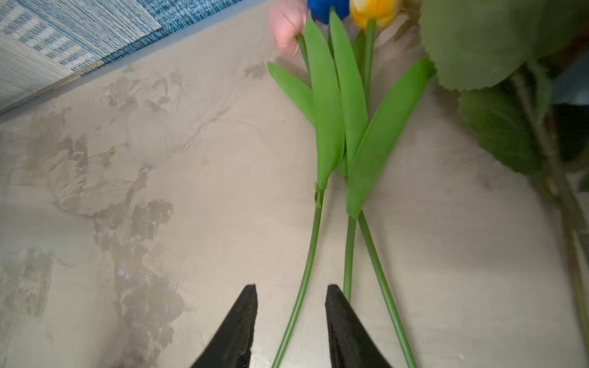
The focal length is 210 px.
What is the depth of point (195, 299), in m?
0.184
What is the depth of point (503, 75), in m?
0.104
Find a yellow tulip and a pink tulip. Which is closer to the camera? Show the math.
Yellow tulip: pixel (383, 13), depth ≈ 13.3 cm
Pink tulip: pixel (287, 19), depth ≈ 15.3 cm
Compare the depths: 13.3 < 15.3
Answer: yellow tulip
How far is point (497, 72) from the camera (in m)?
0.104
